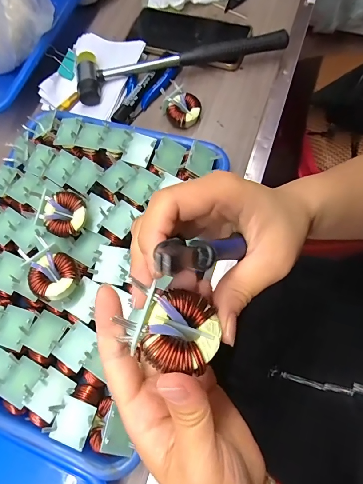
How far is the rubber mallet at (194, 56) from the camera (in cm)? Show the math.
Edge pixels: (76, 86), (288, 34)
Physical size ≈ 28.2 cm
Apparent size = √((288 − 76)² + (86 − 34)²) = 218 px
Focal length ≈ 320 px
Depth = focal length × physical size / apparent size = 320 × 28.2 / 218 = 41.4 cm
